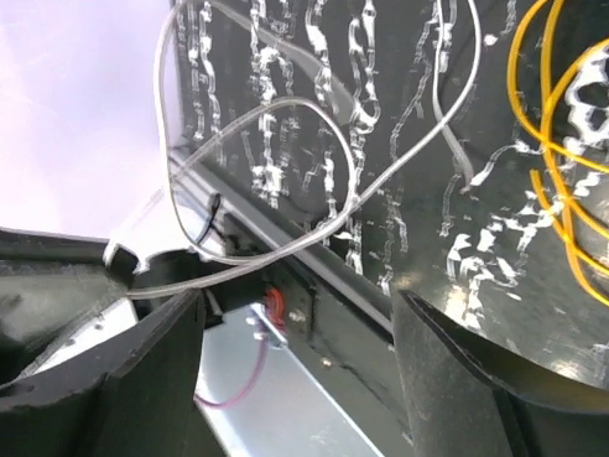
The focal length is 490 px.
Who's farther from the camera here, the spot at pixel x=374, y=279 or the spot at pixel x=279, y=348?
The spot at pixel x=279, y=348
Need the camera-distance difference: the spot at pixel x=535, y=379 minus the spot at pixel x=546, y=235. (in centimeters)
-17.4 cm
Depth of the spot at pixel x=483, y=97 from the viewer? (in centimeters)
26.3 cm
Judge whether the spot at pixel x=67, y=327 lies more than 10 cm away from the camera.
Yes
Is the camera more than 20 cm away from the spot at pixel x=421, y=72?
Yes
